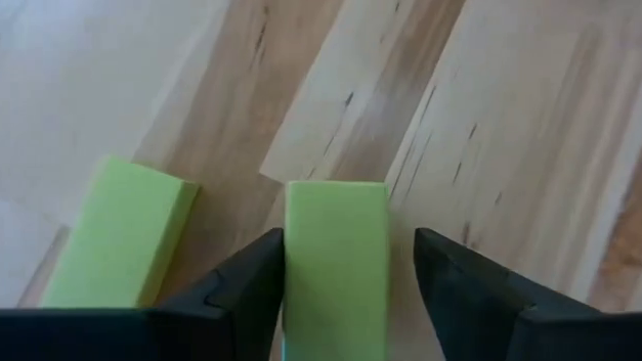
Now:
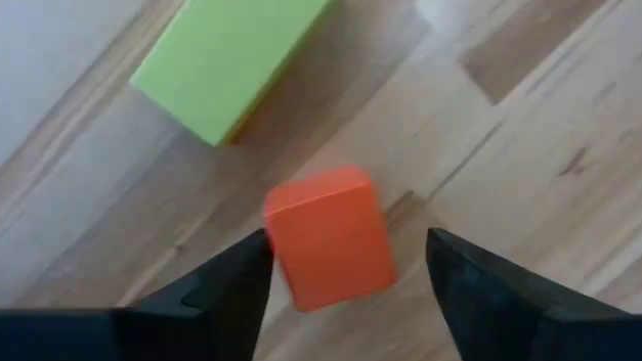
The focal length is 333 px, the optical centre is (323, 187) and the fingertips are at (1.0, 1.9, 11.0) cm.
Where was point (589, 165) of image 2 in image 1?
[480, 236]
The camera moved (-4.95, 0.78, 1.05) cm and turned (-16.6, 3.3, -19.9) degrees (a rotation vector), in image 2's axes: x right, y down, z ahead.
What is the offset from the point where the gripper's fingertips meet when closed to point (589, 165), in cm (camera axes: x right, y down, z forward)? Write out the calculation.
Match in image 1: (480, 236)
Lens distortion: small
Without the rotation = (480, 236) rotated by (16.6, -3.3, 19.9) degrees = (446, 186)
Shift in x = 446 - 589 = -143 px
Pixels from centre = 446 - 323 = 123 px
Depth = (focal length × move right - pixels from centre × move ahead) / shift = (333 × (-4.95) - 123 × 1.05) / (-143) = (-1648.35 - 129.15) / (-143) = -1777.5 / (-143) = 12.4 cm
Right of the camera = (x - centre x) × depth / focal length = (589 - 323) × 12.4 / 333 = 9.9 cm
Down from the camera = (y - centre y) × depth / focal length = (165 - 187) × 12.4 / 333 = -0.8 cm
From the fingertips = (right, down, depth) - fingertips = (9.9, -0.8, 12.4) - (1.0, 1.9, 11.0) = (8.9, -2.7, 1.4) cm
Between the fingers? no
